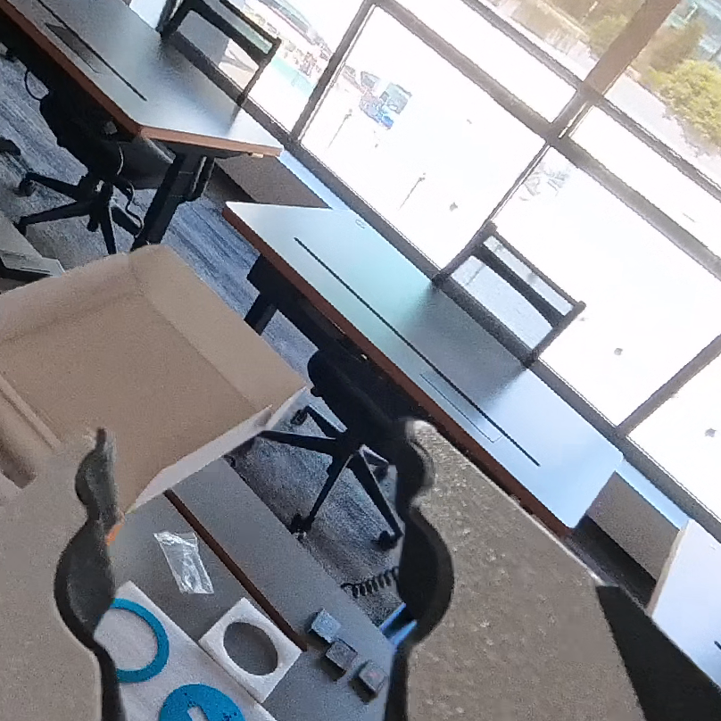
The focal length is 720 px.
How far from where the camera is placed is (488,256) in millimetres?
2587

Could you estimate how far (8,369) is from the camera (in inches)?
37.31

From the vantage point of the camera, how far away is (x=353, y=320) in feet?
6.207

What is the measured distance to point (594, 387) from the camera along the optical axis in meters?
3.910

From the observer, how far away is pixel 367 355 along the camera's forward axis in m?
1.859

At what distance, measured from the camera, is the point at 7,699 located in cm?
6.7
